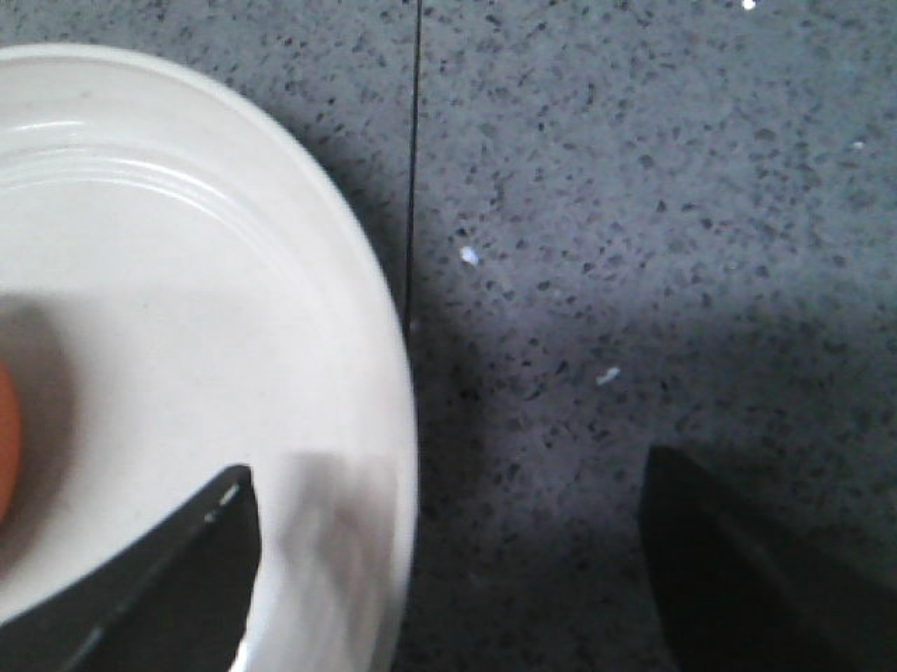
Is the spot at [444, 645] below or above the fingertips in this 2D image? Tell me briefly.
In the 2D image, the spot at [444, 645] is below the fingertips.

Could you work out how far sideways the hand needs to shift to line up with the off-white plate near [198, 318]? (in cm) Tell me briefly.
Should be 5.7 cm to the left.

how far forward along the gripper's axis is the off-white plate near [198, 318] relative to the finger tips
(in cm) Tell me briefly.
Still 4.4 cm.

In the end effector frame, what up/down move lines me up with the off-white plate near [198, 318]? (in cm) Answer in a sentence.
I'd say 1.8 cm up.

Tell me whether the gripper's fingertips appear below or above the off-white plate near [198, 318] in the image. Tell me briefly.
In the image, the gripper's fingertips are below the off-white plate near [198, 318].

